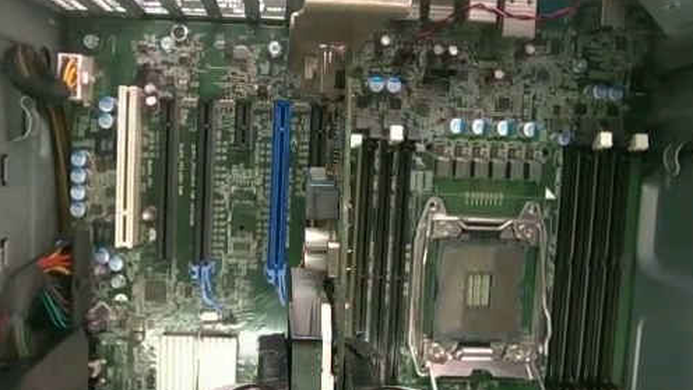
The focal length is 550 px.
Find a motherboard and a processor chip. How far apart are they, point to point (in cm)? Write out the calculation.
Motherboard: at (461, 154), depth ≈ 30.7 cm
Processor chip: at (479, 271), depth ≈ 31.1 cm
Gap across the image ≈ 6.7 cm
Depth gap = 31.1 − 30.7 = 0.4 cm
Total distance = √(gap across the image² + depth gap²) = √(6.7² + 0.4²) = 6.7 cm
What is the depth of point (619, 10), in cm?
27.9
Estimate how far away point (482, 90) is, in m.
0.305
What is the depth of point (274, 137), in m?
0.302
